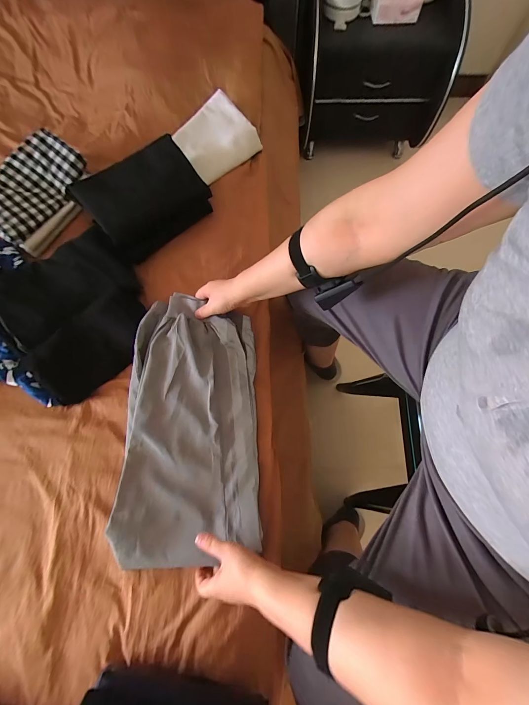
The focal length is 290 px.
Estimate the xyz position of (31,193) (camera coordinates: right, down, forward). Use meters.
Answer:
(-0.526, -0.358, 0.659)

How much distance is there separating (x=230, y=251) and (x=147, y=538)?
1.871ft

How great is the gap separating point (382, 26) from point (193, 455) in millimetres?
1523

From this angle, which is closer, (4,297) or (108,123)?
(4,297)

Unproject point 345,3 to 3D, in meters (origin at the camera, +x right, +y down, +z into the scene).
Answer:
(0.286, -1.230, 1.028)

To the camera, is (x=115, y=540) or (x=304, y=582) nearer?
(x=304, y=582)

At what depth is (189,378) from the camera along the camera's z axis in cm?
54.0

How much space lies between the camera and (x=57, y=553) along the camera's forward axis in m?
0.481

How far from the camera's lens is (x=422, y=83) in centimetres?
112.5

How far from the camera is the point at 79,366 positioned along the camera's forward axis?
21.82 inches

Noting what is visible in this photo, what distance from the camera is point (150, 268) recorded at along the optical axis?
2.137 feet

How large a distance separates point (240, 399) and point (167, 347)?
0.557 ft

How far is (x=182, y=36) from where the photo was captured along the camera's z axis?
31.10 inches

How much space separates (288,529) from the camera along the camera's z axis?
1.725 ft

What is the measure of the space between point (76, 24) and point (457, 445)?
1.294 meters

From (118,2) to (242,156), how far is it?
0.496 meters

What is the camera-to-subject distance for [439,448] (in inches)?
14.16

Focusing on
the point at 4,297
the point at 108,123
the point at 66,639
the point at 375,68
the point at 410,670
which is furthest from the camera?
the point at 375,68

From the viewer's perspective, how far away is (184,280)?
66.4cm

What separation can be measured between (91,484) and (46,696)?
0.282 m

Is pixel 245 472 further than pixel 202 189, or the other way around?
pixel 202 189

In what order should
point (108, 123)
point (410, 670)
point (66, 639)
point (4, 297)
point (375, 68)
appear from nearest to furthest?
point (410, 670) → point (66, 639) → point (4, 297) → point (108, 123) → point (375, 68)

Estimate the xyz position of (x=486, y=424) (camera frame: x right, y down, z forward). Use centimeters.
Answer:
(17.2, 5.5, 22.5)
